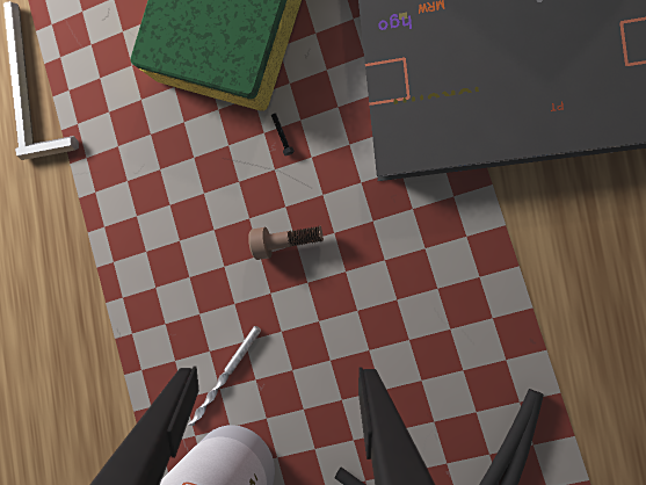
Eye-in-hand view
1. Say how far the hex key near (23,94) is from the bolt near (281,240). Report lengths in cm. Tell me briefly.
~16.6 cm
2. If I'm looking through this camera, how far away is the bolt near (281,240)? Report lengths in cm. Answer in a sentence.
It's 21.8 cm away.
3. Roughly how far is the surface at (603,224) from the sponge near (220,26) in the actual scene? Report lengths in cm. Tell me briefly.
19.3 cm or so.
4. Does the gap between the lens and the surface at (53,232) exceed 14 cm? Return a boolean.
true
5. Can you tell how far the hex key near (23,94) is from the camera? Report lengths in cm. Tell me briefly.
Looks like 24.7 cm.
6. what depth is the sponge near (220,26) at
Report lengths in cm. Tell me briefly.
Approximately 21.0 cm.
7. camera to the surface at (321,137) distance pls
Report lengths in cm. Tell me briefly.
Depth: 22.8 cm.
